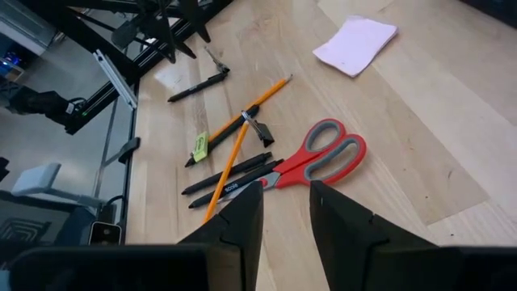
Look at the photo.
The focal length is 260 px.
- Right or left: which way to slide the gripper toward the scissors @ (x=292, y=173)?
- The scissors @ (x=292, y=173) is positioned to the gripper's right.
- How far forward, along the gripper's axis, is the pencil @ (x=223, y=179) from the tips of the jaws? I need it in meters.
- For the fingertips to be even with the pencil @ (x=223, y=179), the arm must advance 0.190 m.
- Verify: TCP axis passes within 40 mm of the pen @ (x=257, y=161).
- no
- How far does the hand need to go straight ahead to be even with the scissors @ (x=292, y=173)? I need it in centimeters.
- The remaining forward travel before the fingers are even with the scissors @ (x=292, y=173) is 15.5 cm.
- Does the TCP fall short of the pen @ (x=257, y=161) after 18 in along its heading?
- no
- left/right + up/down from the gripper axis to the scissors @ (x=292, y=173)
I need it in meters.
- The sideways and vertical offset from the gripper's axis to the scissors @ (x=292, y=173) is 0.025 m to the right and 0.069 m down.
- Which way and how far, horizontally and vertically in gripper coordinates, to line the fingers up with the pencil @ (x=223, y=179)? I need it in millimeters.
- In the gripper's frame, pointing the fingers straight at the pencil @ (x=223, y=179) calls for a shift of 54 mm to the left and 94 mm down.
